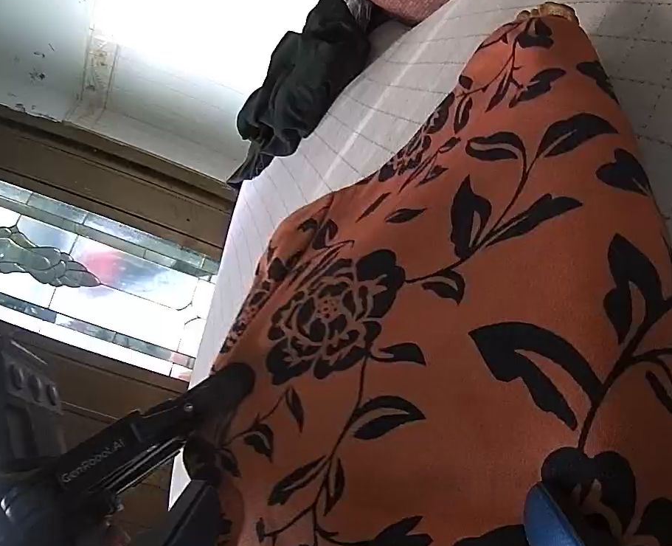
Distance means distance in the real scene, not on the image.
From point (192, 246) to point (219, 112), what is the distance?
1.309 feet

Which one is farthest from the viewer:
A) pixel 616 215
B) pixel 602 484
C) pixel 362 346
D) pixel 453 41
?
pixel 453 41

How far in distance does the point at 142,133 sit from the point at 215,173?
280mm

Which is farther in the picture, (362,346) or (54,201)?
(54,201)

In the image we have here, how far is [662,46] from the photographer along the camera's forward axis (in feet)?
0.571

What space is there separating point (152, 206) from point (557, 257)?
51.84 inches

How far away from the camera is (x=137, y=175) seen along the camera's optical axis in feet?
4.182

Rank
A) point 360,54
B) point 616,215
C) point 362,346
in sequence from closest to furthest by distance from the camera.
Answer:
point 616,215 < point 362,346 < point 360,54

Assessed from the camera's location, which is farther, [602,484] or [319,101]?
[319,101]

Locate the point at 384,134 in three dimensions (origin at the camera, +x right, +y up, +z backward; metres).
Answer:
(0.046, 0.137, -0.433)

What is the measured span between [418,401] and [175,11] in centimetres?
114.3

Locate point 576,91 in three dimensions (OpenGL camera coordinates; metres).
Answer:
(0.095, 0.079, -0.158)

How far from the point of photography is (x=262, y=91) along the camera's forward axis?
0.697m

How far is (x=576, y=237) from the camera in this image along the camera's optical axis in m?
0.125

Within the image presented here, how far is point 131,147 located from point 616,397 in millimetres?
1445

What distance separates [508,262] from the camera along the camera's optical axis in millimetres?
143

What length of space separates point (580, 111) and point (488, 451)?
131 millimetres

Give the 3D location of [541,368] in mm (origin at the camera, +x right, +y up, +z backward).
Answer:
(58, -26, -117)

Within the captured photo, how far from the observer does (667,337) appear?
97mm

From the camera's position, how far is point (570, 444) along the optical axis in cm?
9.9

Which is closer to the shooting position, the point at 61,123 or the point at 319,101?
the point at 319,101

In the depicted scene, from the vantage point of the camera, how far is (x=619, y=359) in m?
0.100

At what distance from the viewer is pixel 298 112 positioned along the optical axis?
0.637 meters
